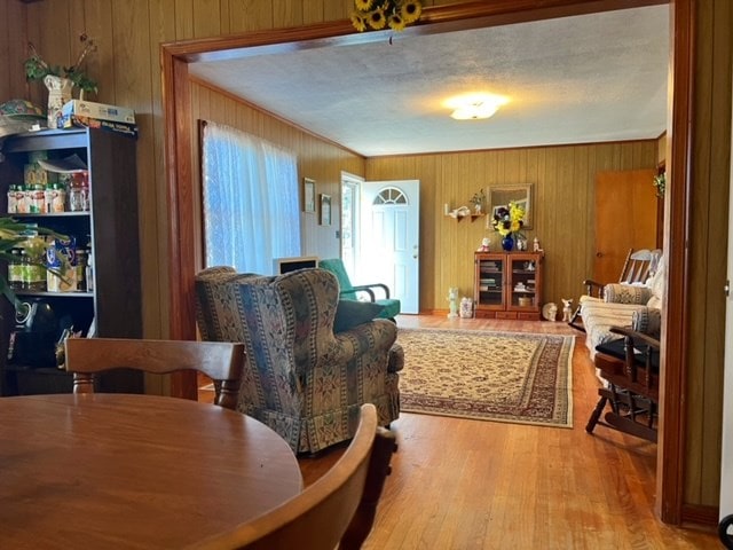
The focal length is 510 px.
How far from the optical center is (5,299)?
258 cm

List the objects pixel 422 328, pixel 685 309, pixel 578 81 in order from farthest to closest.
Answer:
pixel 422 328
pixel 578 81
pixel 685 309

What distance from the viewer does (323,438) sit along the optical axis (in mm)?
2578

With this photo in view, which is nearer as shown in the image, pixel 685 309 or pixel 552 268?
pixel 685 309

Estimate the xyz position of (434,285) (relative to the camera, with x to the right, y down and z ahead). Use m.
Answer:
(1.01, 0.16, 7.52)

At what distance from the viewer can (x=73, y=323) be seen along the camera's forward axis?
8.93 ft

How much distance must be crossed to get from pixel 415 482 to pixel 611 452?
1.10 metres

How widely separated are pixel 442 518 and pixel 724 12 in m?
2.17

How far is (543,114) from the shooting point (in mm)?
5070

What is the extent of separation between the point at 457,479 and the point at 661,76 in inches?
135

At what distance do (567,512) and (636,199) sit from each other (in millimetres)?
5280

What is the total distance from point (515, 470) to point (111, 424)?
6.41 ft

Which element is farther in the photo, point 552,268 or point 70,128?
point 552,268

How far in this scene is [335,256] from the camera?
6.53 meters

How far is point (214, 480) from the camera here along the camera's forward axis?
819 mm

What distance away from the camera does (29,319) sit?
99.9 inches

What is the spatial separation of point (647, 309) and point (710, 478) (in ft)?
3.38

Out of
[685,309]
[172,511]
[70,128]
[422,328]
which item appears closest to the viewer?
[172,511]

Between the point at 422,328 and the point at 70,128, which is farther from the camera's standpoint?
the point at 422,328

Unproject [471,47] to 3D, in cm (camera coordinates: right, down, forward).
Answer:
(67, -146, 327)

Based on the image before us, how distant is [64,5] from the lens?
2.62 m

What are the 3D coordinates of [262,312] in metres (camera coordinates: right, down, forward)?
(-0.49, 0.18, 2.43)

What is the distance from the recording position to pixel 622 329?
8.73ft
